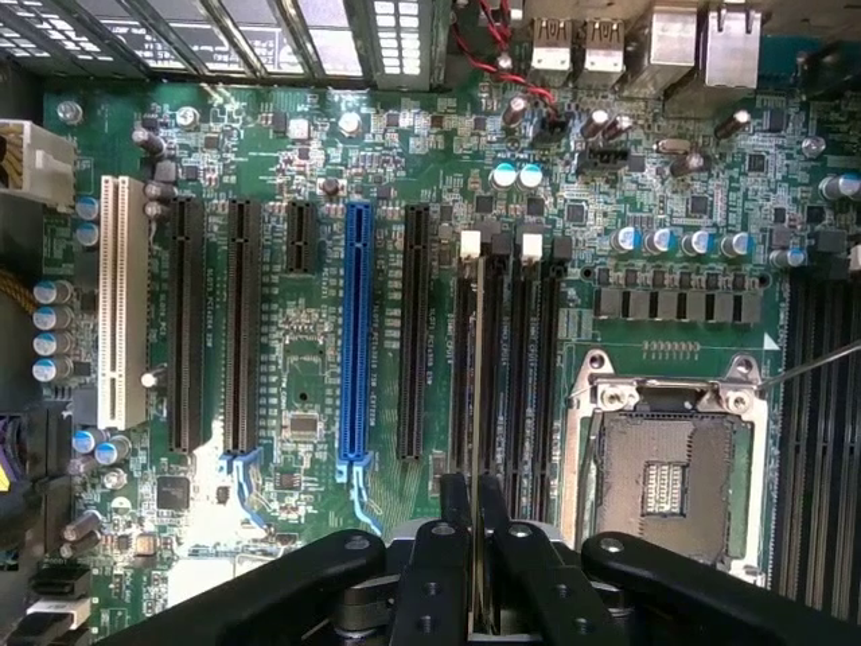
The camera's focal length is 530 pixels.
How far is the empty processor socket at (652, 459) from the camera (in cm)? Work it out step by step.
Physical span ~ 7.7 cm
Endpoints: (563, 451), (764, 470)
Apparent span = sqrt((764 - 563)**2 + (470 - 451)**2) = 202 px
Distance from the camera = focal length * physical span / apparent span = 530 * 7.7 / 202 = 20.2 cm
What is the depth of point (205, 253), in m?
0.19
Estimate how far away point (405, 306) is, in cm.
19.1
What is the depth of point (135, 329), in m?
0.18
